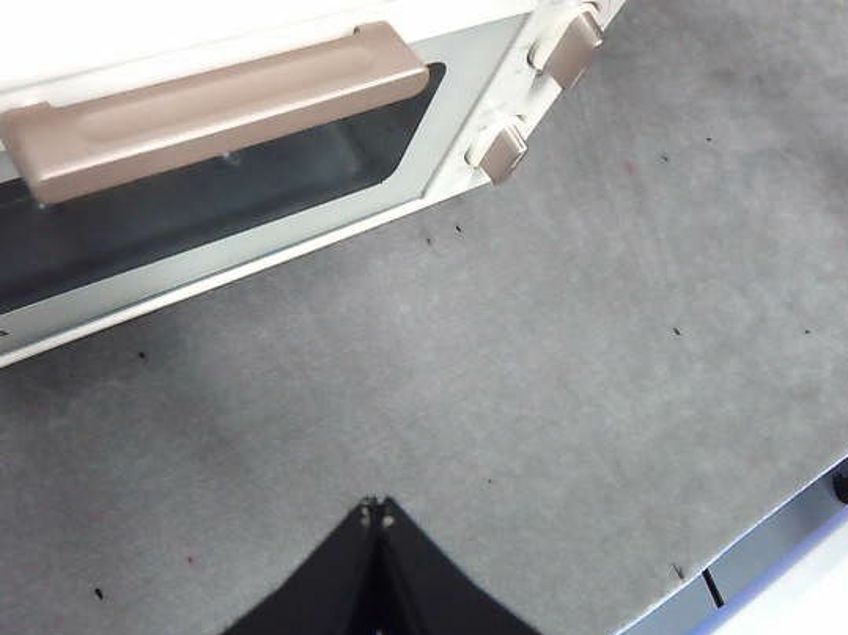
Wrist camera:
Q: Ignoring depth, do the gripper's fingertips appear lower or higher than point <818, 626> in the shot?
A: Higher.
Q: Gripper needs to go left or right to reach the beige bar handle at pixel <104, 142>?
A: Left.
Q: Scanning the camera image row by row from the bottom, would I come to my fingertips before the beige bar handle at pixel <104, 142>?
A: Yes.
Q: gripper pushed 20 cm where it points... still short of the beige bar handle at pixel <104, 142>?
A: No.
